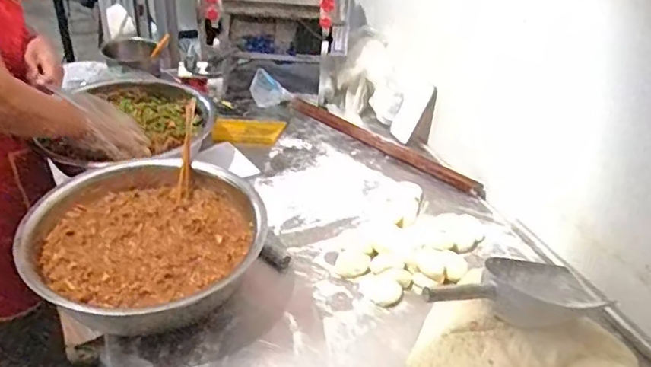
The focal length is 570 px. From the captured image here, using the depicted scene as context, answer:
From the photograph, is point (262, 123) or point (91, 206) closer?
point (91, 206)

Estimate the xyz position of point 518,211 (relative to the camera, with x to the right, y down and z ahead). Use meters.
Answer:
(0.413, 0.059, 1.231)

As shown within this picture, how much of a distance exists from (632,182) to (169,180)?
81.9 centimetres

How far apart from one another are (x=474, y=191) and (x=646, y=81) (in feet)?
1.514

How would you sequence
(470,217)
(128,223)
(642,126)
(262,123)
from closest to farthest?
(642,126) < (128,223) < (470,217) < (262,123)

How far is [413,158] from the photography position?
4.494 ft

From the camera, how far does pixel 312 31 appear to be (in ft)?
5.194

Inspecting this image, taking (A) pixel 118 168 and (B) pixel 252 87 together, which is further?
(B) pixel 252 87

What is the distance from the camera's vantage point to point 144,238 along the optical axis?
98.8 cm

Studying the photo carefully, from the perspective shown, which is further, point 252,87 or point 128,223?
point 252,87

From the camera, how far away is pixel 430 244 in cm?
110.2

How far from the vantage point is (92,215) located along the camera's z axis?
1027 millimetres

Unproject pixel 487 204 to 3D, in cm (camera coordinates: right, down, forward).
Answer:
(35.5, 4.6, 126.4)

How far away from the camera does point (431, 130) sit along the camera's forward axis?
4.743 ft

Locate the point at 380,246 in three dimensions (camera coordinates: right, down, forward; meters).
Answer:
(0.104, 0.118, 1.083)

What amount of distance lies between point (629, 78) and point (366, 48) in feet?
2.509

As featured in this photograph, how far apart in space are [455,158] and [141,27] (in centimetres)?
112.1

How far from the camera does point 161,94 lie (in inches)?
55.64

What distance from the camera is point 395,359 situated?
901mm

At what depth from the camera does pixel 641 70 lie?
897 millimetres

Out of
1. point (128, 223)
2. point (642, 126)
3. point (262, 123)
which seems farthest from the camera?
point (262, 123)

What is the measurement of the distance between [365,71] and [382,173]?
34.0 centimetres

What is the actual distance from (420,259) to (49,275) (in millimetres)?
623
